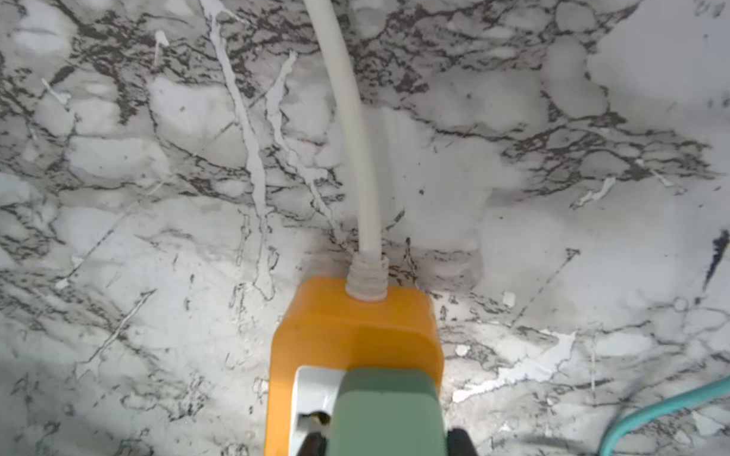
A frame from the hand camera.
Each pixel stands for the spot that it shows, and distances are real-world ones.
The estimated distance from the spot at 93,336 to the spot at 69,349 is 9 mm.
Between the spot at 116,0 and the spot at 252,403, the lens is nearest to the spot at 116,0.
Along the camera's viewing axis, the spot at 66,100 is 114 mm out.
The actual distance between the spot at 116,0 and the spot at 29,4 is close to 23 mm.
